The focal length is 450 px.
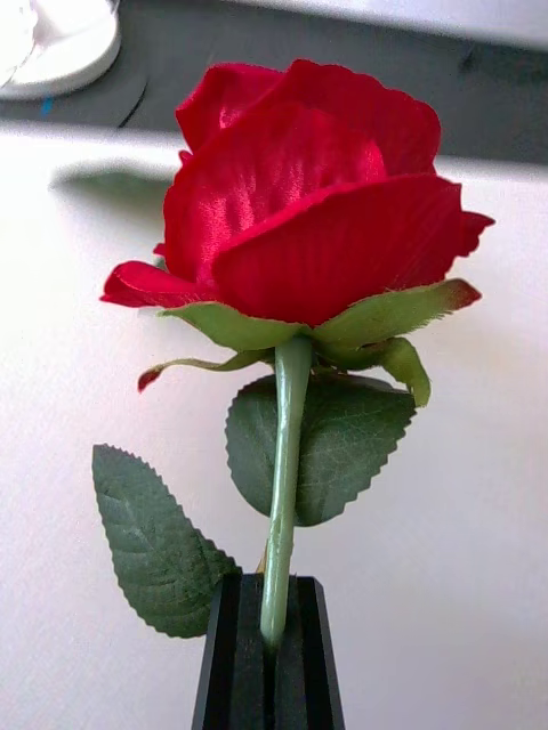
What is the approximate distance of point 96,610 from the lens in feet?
0.46

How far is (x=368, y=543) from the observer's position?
160 mm

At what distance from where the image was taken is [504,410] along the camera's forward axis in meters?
0.19

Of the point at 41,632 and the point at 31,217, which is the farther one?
the point at 31,217

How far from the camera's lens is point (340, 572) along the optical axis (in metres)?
0.15

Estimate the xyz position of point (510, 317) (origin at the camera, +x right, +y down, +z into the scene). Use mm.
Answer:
(111, -22, 207)

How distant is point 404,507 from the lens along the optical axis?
16.6 centimetres

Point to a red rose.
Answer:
(304, 200)

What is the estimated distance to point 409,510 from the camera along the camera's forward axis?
16.6 cm

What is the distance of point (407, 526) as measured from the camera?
16.4 cm

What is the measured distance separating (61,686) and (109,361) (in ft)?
0.35

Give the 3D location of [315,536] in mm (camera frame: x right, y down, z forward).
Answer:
(16, 61, 159)

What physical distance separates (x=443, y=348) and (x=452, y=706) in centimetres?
13.0

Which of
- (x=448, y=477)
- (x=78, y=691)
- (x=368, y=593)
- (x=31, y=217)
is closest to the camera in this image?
(x=78, y=691)

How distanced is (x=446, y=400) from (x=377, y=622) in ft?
0.29

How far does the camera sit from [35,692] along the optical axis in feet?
0.43

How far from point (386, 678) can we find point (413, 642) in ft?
0.05

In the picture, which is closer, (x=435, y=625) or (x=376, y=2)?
(x=435, y=625)
